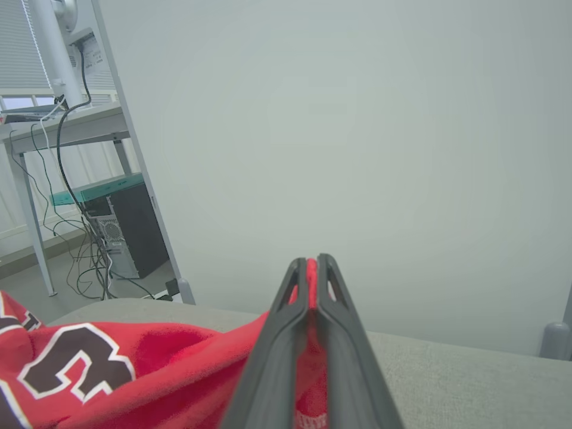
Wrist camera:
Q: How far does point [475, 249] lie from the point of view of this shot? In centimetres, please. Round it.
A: approximately 51 cm
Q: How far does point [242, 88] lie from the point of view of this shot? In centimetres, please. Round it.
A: approximately 63 cm
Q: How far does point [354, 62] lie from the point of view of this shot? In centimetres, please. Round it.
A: approximately 52 cm
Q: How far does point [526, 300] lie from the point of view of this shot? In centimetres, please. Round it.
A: approximately 49 cm
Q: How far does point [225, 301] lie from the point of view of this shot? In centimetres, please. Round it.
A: approximately 85 cm
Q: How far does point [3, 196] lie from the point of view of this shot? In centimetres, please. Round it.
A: approximately 206 cm
